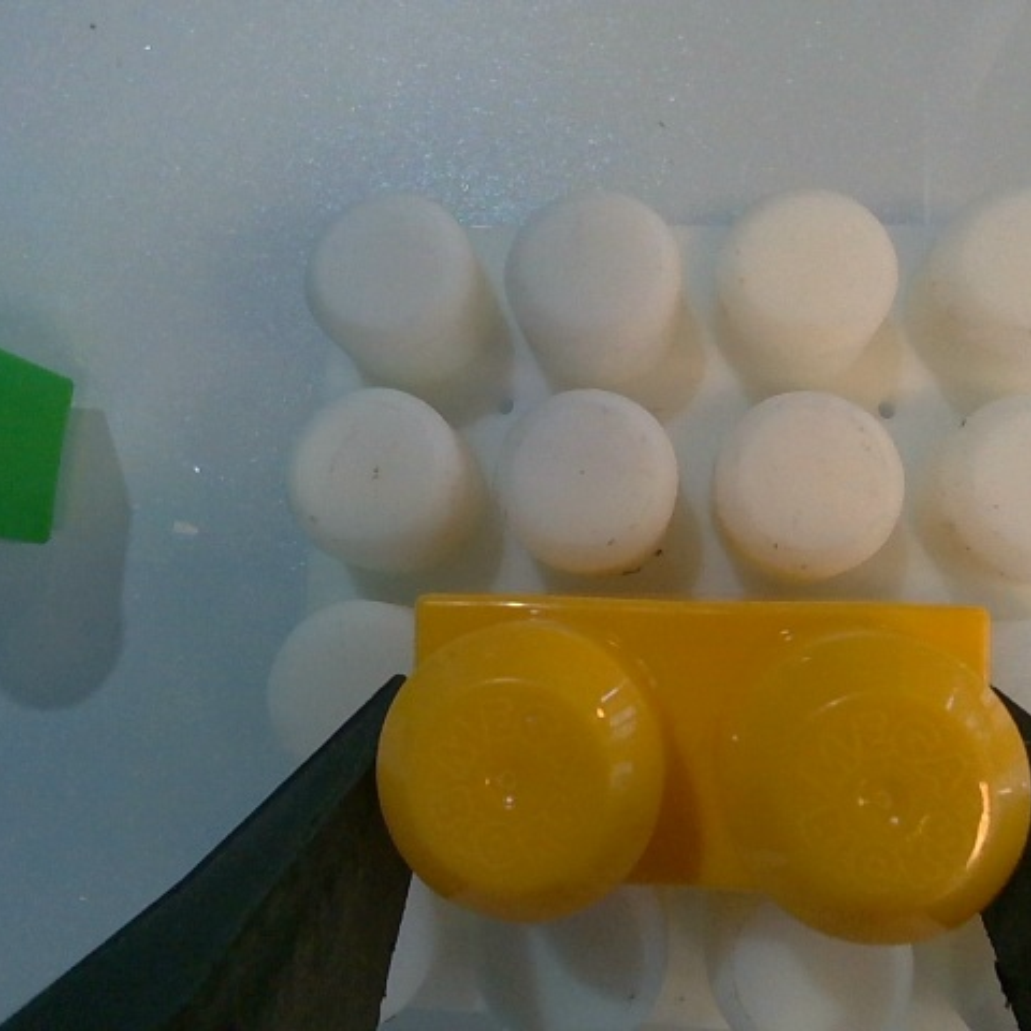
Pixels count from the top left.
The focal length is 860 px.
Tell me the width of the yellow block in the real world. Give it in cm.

My estimate is 2.8 cm.

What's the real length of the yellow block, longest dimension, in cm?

It measures roughly 5.5 cm.

